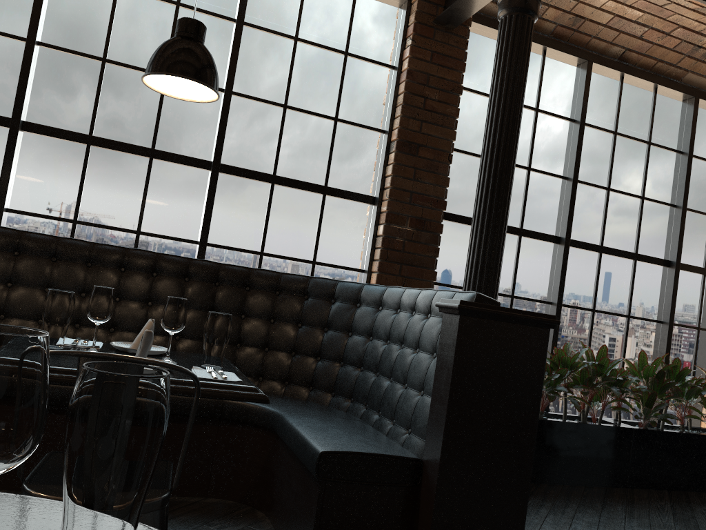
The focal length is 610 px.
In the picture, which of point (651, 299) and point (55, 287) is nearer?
point (55, 287)

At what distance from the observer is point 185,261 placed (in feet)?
11.9

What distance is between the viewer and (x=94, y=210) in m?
3.97

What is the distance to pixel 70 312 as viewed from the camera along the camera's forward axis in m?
2.23

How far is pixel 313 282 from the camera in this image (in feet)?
12.1

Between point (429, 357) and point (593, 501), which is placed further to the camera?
point (593, 501)

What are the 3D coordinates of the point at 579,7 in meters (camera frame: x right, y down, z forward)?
(1.79, -2.03, 4.84)

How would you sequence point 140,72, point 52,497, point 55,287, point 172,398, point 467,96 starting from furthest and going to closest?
point 467,96, point 140,72, point 55,287, point 172,398, point 52,497

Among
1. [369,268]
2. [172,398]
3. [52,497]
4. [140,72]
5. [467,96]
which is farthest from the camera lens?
[467,96]

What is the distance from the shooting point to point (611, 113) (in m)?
5.39

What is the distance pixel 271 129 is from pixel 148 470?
12.9 ft

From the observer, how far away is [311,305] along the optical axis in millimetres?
3654

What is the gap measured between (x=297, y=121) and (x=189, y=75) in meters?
2.27

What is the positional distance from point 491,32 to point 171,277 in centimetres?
325

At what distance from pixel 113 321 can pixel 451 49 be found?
3103mm

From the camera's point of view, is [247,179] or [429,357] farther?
[247,179]

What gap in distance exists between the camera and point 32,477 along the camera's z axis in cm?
172

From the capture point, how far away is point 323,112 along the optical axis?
4.50 metres

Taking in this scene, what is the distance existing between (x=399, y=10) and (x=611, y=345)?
11.0 ft

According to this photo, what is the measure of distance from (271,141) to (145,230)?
3.51 feet

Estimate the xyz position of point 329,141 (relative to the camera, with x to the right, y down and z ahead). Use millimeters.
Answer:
(-176, -908, 4511)

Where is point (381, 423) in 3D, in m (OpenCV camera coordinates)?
(0.14, 0.75, 2.91)

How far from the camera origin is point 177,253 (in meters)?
4.14
